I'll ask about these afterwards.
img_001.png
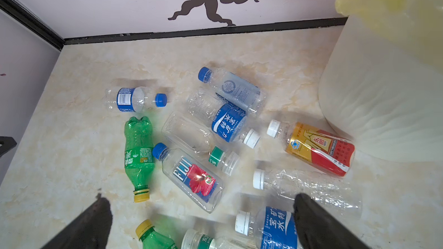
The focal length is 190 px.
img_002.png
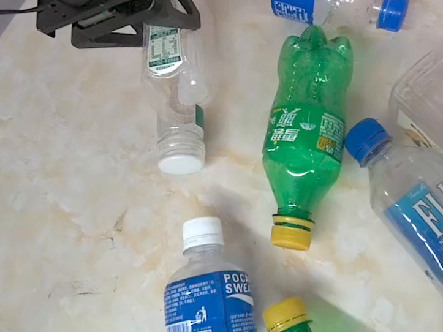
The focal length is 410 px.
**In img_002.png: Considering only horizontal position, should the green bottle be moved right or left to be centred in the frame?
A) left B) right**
A

